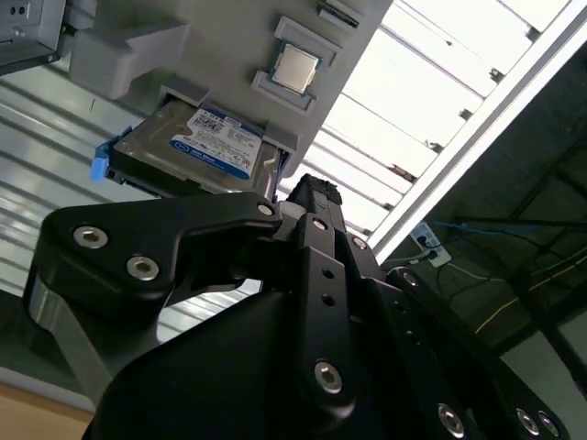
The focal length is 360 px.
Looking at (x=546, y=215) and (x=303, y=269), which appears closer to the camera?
(x=303, y=269)

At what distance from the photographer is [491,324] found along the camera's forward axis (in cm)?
163.1

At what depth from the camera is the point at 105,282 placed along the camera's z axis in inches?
2.69

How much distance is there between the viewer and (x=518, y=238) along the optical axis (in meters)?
1.367

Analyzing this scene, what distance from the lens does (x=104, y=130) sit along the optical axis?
368mm

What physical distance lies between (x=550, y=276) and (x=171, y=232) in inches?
69.29

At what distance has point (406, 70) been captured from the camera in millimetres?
327

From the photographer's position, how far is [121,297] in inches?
2.69

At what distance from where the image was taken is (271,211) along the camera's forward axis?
0.390 feet

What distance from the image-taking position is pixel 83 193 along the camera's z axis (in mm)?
409

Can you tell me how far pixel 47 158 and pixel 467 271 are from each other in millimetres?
1492

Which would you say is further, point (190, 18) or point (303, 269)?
point (190, 18)

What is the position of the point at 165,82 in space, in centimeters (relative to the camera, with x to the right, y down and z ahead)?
(-10.8, -11.5, 30.7)

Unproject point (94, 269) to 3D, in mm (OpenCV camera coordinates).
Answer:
(-38, 10, 69)

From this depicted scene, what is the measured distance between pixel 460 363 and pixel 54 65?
40.2 centimetres

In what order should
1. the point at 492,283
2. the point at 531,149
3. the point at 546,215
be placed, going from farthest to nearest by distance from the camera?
the point at 492,283
the point at 546,215
the point at 531,149

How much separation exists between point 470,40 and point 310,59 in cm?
14.1

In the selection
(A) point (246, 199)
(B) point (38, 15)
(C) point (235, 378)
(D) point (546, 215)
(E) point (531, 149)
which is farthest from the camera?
(D) point (546, 215)

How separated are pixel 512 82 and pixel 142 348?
1.232 feet

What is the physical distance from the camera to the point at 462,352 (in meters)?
0.099

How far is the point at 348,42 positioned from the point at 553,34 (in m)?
0.174

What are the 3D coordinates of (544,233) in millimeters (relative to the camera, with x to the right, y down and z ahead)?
(951, 60, 1355)

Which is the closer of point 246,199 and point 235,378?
point 235,378
